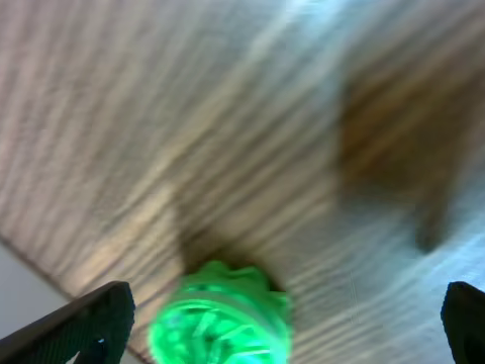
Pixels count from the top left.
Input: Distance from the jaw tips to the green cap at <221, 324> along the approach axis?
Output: approximately 0.007 m
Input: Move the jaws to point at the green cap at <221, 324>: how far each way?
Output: 0.020 m to the left; 0.018 m down
